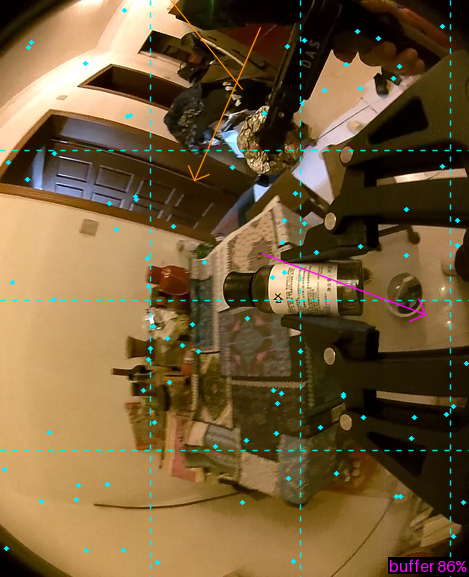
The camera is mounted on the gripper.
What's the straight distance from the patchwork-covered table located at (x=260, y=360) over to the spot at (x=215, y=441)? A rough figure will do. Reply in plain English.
From the patchwork-covered table located at (x=260, y=360) to the spot at (x=215, y=441) it is 31 cm.
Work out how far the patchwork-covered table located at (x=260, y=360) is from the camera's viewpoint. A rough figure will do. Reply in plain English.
The distance between the camera and the patchwork-covered table located at (x=260, y=360) comes out to 51 cm.
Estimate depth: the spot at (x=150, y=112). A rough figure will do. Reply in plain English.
The spot at (x=150, y=112) sits 139 cm from the camera.
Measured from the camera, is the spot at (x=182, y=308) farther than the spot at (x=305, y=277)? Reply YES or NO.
YES
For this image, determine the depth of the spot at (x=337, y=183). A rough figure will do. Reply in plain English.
The spot at (x=337, y=183) is at a depth of 71 cm.
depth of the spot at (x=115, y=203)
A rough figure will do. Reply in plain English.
From the viewpoint of this photo, the spot at (x=115, y=203) is 182 cm away.
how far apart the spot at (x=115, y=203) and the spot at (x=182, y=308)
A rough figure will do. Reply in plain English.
From the spot at (x=115, y=203) to the spot at (x=182, y=308) it is 164 cm.
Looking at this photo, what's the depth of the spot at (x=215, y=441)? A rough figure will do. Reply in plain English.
Along the camera's viewing axis, the spot at (x=215, y=441) is 55 cm out.
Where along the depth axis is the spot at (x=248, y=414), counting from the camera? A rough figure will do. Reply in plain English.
From where the picture was taken, the spot at (x=248, y=414) is about 50 cm away.
